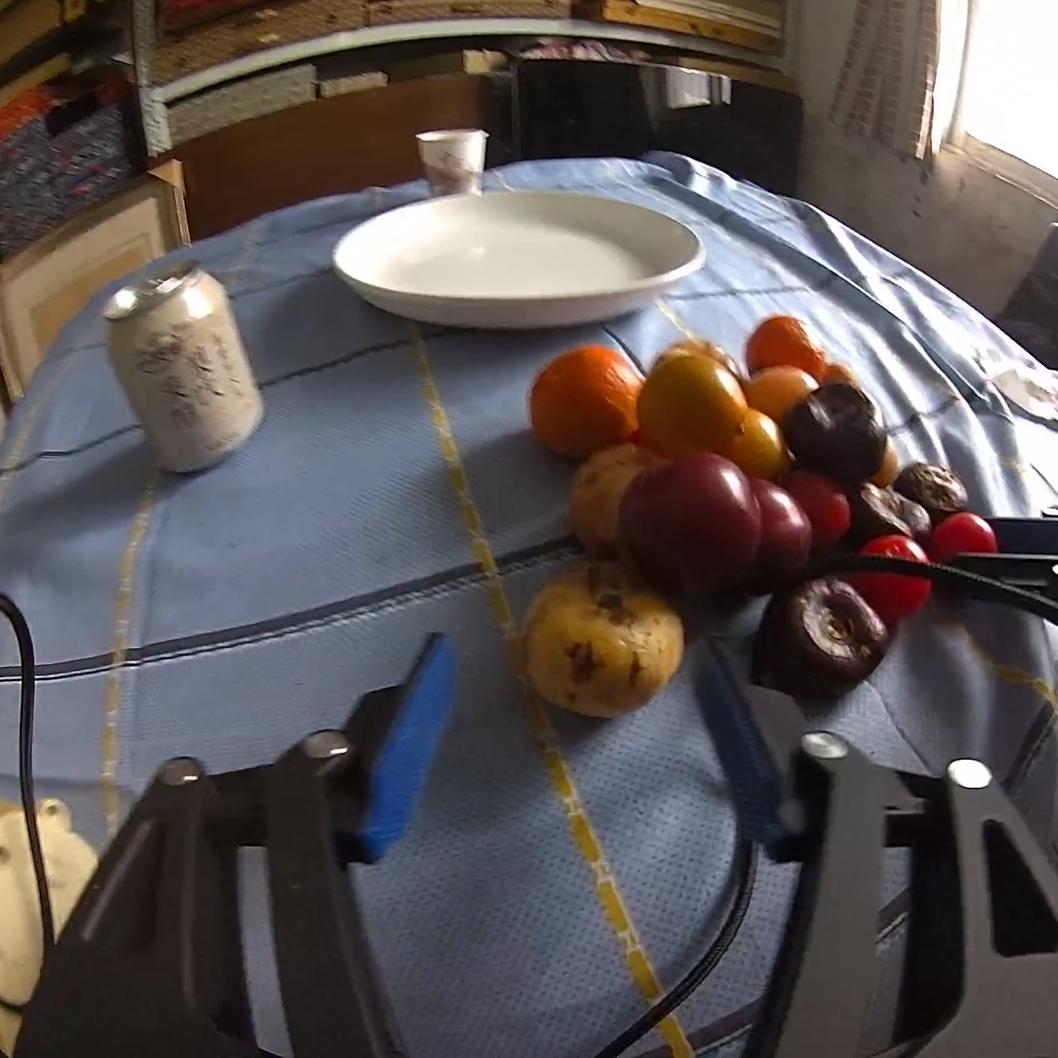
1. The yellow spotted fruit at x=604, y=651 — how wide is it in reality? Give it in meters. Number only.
0.042
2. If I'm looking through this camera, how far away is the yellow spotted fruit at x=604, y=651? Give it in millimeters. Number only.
122
